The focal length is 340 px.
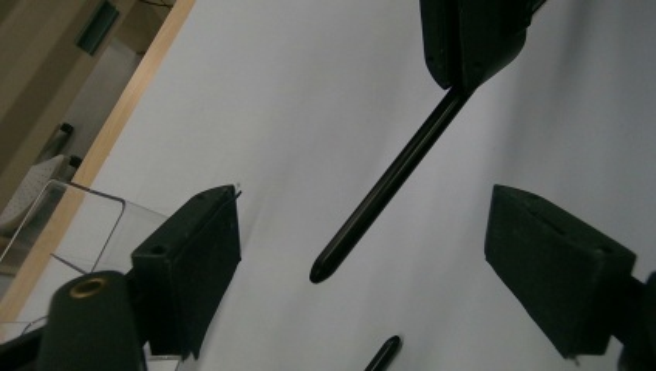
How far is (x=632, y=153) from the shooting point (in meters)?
0.164

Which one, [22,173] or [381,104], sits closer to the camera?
[381,104]

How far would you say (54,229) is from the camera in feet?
0.663

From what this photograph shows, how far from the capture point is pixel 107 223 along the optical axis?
22.5 cm

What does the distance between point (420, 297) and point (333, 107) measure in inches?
6.02

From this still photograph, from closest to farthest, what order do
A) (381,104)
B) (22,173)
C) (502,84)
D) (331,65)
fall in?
1. (502,84)
2. (381,104)
3. (331,65)
4. (22,173)

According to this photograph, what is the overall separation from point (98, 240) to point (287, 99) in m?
0.175

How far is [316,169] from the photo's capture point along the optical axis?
24.4 centimetres

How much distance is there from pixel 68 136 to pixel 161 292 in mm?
2191

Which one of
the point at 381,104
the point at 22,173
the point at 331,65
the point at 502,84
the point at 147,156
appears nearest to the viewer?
the point at 502,84

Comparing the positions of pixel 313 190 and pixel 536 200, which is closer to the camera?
pixel 536 200

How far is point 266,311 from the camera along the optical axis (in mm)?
215

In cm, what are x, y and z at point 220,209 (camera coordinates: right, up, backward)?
(-2.7, -0.6, -8.6)

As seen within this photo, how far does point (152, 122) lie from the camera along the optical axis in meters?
0.365

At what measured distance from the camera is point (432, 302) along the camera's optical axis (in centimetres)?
17.6

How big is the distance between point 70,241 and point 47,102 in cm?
127.3

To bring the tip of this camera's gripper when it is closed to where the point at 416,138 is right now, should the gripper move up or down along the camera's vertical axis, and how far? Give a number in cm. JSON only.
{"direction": "up", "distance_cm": 2.3}

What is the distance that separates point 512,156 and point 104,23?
155.2 cm

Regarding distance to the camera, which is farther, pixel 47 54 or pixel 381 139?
pixel 47 54

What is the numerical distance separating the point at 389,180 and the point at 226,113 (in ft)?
0.798

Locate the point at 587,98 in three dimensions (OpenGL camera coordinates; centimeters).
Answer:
(14.3, 4.8, -18.3)

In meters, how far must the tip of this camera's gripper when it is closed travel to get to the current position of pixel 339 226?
0.107

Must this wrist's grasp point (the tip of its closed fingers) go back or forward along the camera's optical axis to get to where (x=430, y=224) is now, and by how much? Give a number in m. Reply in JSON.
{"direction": "forward", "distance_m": 0.080}

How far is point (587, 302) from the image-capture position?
65 mm

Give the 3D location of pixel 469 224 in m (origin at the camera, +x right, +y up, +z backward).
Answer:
(0.078, -0.022, -0.184)

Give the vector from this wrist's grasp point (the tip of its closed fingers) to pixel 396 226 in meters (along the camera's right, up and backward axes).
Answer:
(0.031, -0.018, -0.089)

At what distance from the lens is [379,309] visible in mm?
186
